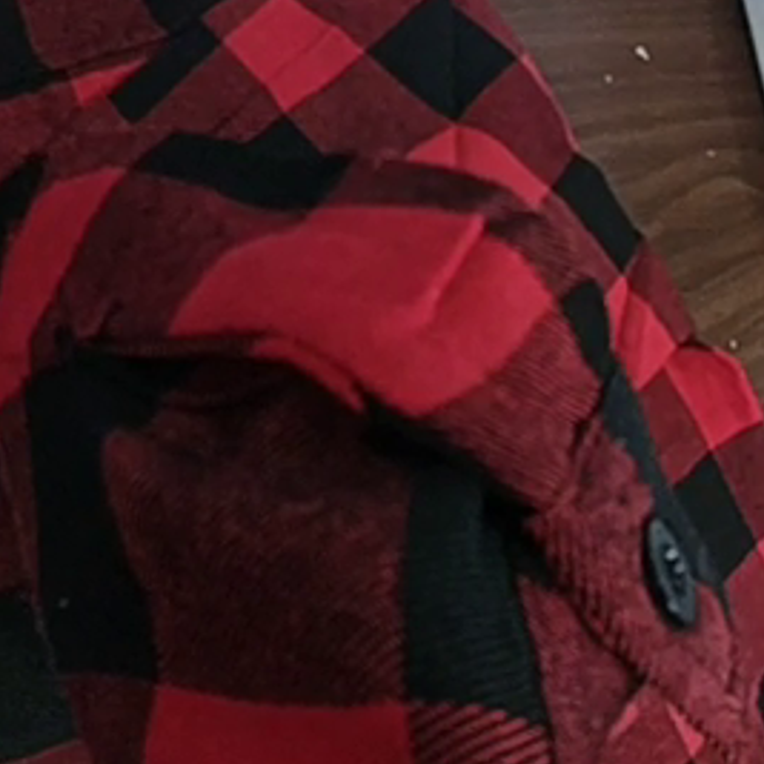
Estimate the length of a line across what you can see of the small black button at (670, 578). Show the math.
Physical size ≈ 1.3 cm
Opposite edges: (655, 516), (683, 627)
Size in the image = √((683 - 655)² + (627 - 516)²) = 114 px
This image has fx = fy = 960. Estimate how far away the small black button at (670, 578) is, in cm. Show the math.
Distance = focal length · physical size / size in the image = 960 · 1.3 / 114 = 10.9 cm
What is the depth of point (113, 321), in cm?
12.0
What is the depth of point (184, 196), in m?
0.133
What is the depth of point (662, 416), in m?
0.338
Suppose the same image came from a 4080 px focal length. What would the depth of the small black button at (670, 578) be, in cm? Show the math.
Distance = focal length · physical size / size in the image = 4080 · 1.3 / 114 = 46.5 cm
